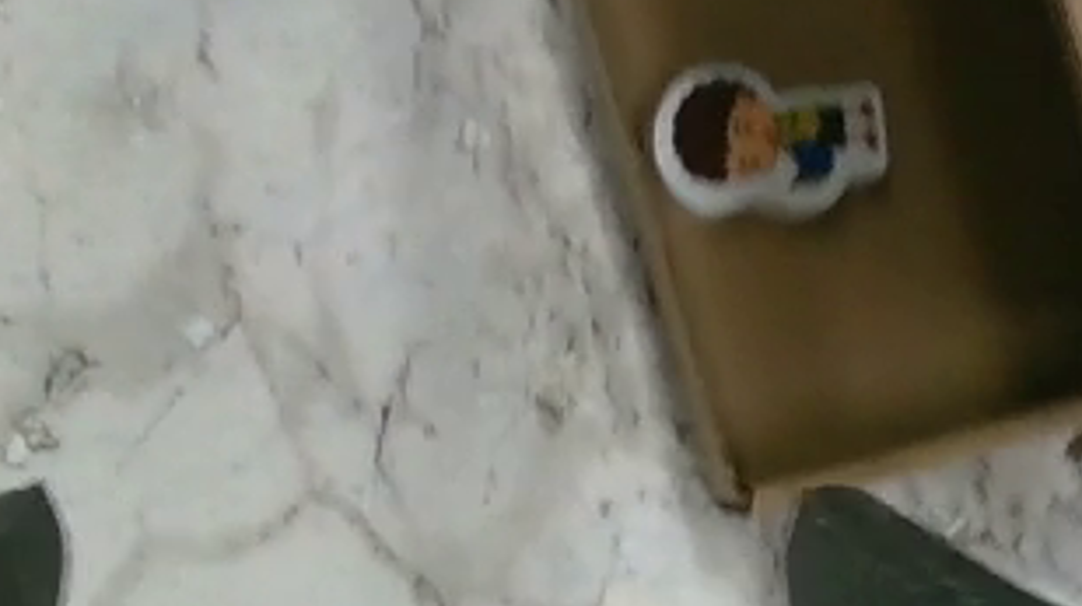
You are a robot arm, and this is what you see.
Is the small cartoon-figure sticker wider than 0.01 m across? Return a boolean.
true

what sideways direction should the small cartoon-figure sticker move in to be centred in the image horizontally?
left

